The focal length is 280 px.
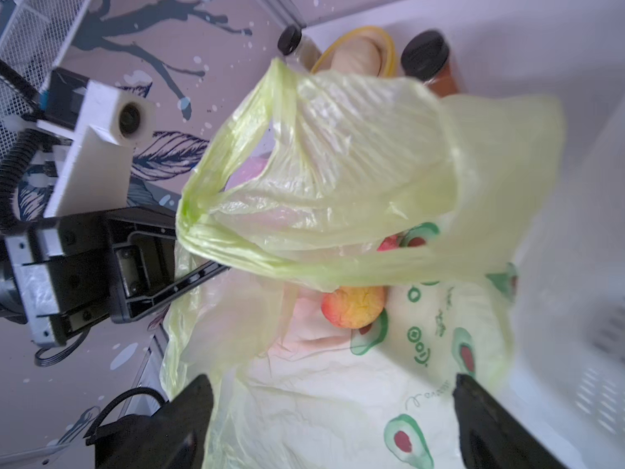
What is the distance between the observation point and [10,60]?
0.415 m

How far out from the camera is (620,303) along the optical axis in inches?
7.63

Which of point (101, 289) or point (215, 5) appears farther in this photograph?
point (215, 5)

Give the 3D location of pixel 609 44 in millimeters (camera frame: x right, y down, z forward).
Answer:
(280, -167, 242)

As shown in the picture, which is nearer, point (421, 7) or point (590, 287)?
point (590, 287)

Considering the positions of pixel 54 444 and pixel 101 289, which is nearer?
pixel 101 289

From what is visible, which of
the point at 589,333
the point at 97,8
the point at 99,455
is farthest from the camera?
the point at 97,8

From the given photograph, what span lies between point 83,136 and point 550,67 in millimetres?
406

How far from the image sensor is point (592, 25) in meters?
0.255

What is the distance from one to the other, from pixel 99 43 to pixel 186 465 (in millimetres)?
638

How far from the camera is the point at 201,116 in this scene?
623 millimetres

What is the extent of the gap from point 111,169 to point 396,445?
0.296 meters

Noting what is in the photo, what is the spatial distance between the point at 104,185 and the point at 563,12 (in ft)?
1.484

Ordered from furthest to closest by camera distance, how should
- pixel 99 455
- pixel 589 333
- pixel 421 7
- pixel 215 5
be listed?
1. pixel 215 5
2. pixel 421 7
3. pixel 99 455
4. pixel 589 333

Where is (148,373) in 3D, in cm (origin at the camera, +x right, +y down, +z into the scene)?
(-36.3, 29.0, 65.8)

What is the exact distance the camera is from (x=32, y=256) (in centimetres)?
15.6

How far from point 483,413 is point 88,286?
0.202 meters

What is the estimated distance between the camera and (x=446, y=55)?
0.800ft

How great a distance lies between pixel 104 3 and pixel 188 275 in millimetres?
552

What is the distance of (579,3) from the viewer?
268mm

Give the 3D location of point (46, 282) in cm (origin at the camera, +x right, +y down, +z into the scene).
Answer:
(-13.8, 2.3, 15.6)

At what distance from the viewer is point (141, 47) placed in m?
0.528

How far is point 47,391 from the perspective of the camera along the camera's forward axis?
23.60 inches
